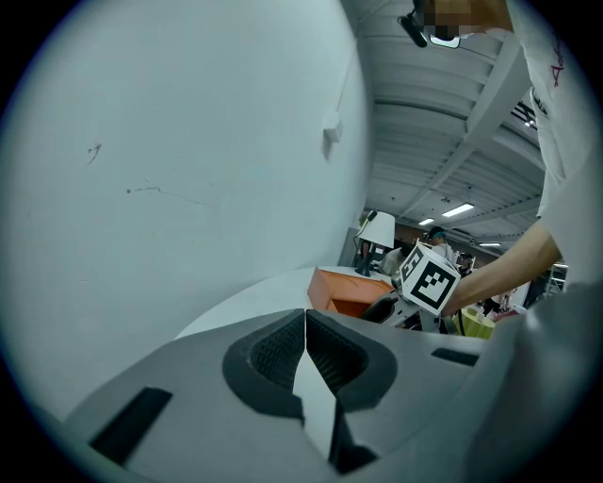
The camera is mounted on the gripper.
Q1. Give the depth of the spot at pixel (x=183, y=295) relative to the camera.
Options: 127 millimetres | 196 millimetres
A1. 196 millimetres

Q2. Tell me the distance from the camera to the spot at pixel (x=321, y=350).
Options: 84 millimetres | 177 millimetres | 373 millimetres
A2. 84 millimetres

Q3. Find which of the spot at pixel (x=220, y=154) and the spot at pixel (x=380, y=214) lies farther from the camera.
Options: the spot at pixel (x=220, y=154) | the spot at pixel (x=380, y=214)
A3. the spot at pixel (x=380, y=214)

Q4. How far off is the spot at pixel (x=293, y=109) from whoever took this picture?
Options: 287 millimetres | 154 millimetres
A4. 287 millimetres

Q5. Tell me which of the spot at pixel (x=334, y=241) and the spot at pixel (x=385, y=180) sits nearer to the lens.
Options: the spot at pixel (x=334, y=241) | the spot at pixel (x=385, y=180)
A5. the spot at pixel (x=334, y=241)

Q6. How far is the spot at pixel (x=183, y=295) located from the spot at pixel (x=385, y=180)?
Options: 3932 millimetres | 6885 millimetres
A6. 3932 millimetres

